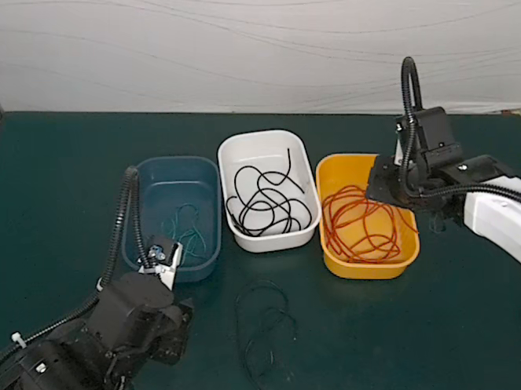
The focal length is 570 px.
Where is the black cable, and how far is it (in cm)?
(251, 356), 90.0 cm
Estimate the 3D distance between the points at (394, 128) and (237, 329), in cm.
43.1
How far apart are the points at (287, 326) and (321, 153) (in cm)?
32.4
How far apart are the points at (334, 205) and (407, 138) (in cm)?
38.5
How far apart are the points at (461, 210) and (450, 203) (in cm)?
1.6
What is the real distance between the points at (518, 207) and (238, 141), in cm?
59.5
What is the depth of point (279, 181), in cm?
110.8
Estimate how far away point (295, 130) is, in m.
1.13
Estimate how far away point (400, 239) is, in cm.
103.3
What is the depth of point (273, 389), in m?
0.87
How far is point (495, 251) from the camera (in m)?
0.62
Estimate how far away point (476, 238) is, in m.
0.63
